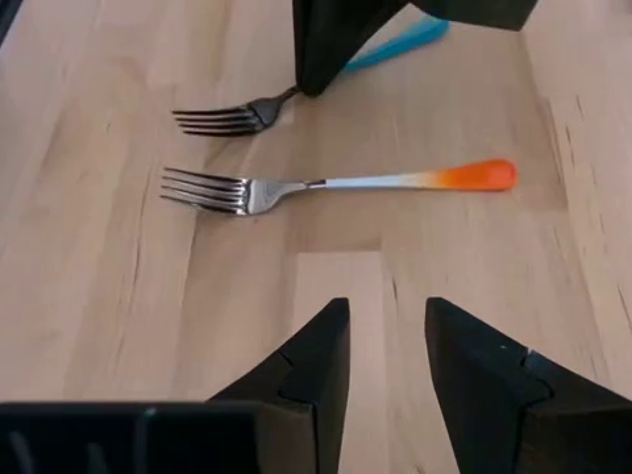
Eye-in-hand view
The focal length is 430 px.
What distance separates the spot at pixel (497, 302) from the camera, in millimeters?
Maybe 182 millimeters.
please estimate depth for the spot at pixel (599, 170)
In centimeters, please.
About 20.4 centimeters from the camera.
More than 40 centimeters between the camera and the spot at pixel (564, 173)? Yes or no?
No
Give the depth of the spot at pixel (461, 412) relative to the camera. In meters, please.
Maybe 0.080 meters.
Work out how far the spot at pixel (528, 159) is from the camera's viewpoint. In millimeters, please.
Depth: 211 millimeters.
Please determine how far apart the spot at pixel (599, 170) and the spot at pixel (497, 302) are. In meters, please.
It's about 0.092 meters.
